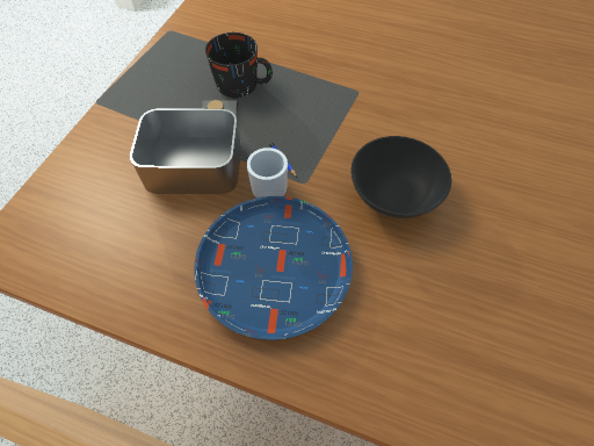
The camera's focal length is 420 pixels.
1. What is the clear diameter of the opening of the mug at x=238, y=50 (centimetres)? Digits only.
9
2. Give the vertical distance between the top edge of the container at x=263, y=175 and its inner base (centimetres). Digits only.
6
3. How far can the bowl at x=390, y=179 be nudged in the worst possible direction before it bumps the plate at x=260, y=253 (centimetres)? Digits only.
5
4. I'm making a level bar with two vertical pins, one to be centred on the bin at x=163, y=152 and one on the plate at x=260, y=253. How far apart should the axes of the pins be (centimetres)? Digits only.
23
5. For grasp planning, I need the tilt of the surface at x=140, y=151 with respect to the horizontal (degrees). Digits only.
90
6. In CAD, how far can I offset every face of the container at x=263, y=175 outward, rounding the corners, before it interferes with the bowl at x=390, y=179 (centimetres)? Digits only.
10
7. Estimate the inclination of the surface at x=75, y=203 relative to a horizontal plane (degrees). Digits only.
0
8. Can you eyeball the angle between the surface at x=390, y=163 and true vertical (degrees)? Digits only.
47
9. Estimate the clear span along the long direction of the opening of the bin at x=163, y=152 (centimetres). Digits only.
15
